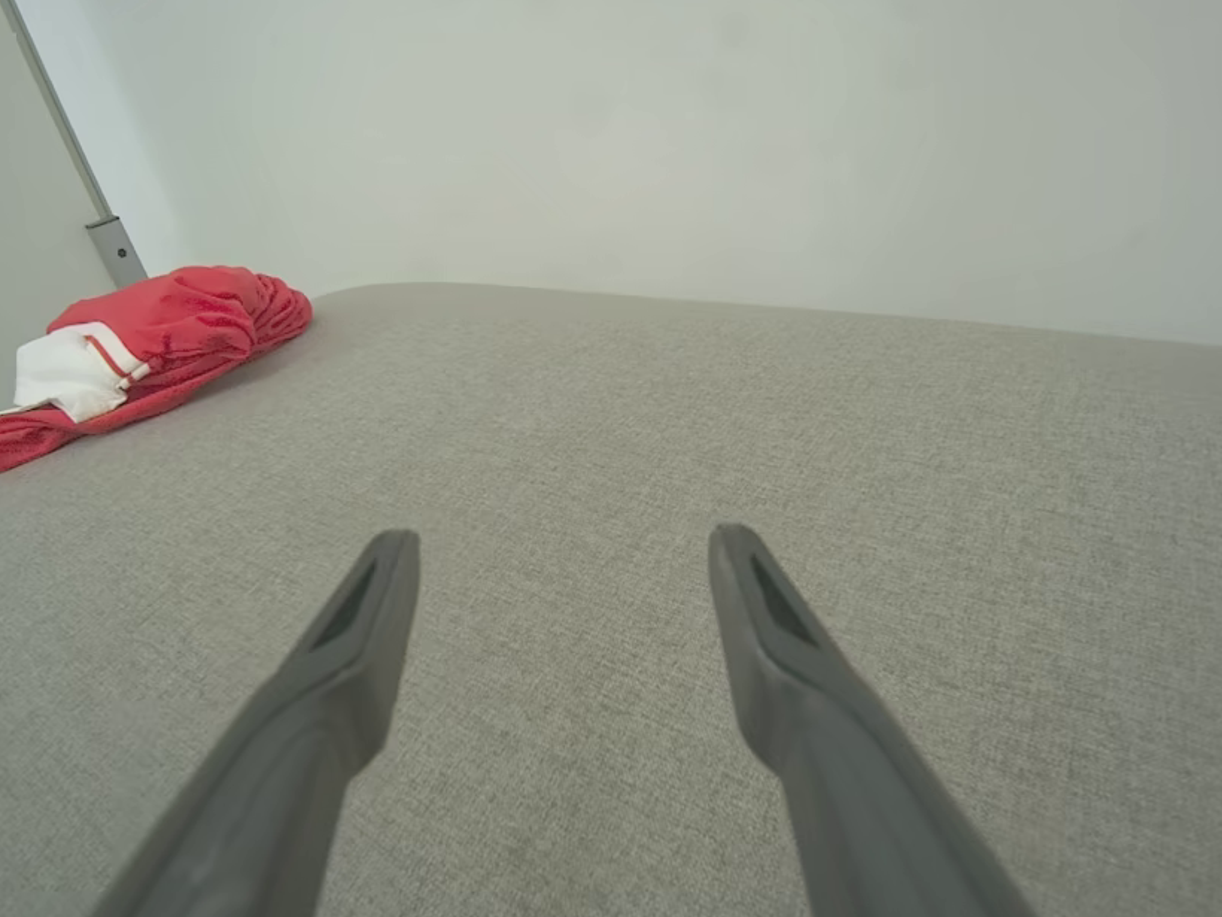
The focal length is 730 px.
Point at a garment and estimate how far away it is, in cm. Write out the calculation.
Location: (136, 354)
Edge pixels: (13, 396), (302, 292)
Span in pixels = √((302 - 13)² + (396 - 292)²) = 307 px
Actual span ≈ 18.5 cm
Distance = focal length × actual span / span in pixels = 730 × 18.5 / 307 = 44.0 cm
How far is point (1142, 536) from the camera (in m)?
0.207
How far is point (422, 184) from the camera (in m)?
0.745
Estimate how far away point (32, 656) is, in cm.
27.1
